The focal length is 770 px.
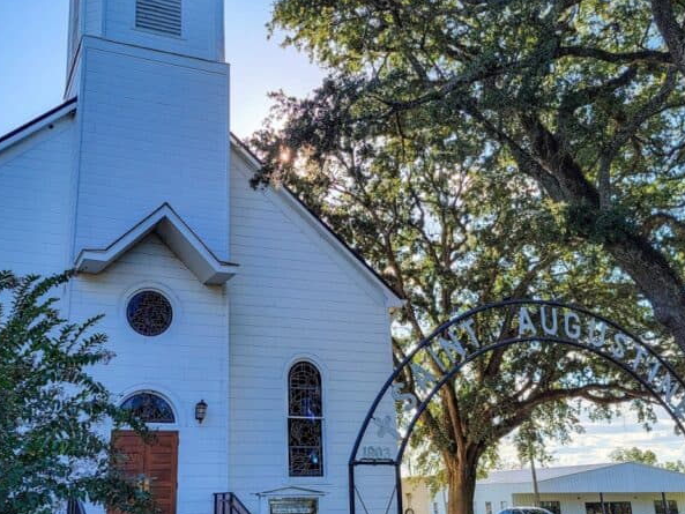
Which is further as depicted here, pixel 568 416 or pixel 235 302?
pixel 568 416

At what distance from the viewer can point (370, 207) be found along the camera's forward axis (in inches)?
872

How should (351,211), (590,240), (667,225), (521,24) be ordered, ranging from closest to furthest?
(521,24), (590,240), (667,225), (351,211)

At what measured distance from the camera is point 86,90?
45.8ft

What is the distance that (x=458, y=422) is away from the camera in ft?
74.8

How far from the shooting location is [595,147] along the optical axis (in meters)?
14.4

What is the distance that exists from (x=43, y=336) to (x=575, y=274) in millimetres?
19087

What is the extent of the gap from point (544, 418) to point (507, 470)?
3490 centimetres

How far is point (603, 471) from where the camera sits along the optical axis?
155 feet

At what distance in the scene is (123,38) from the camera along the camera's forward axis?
14.6 m

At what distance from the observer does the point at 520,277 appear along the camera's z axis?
22.2 meters

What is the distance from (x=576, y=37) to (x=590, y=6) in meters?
0.67

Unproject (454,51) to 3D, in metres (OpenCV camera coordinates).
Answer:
(2.02, -3.74, 14.04)

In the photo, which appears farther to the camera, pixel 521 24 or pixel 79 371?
pixel 521 24

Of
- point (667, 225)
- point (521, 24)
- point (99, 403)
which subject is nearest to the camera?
point (99, 403)

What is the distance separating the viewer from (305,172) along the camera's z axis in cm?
1488

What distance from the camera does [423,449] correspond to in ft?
86.0

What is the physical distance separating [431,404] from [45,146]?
1548 cm

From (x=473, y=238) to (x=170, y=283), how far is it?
10930 millimetres

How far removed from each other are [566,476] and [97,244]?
40.0 m

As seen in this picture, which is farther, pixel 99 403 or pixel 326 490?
pixel 326 490

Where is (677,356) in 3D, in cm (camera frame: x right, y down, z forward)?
(855, 253, 2054)

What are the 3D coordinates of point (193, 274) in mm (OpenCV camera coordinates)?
(-2728, 316, 13851)
